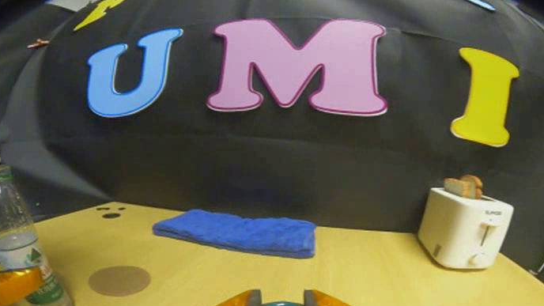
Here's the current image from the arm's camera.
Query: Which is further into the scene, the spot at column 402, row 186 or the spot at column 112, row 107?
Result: the spot at column 112, row 107
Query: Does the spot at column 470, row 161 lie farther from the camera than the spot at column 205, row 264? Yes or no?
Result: yes
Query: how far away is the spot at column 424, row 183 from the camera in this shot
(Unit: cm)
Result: 45.4cm
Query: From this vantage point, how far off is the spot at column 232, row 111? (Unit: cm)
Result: 50.6cm
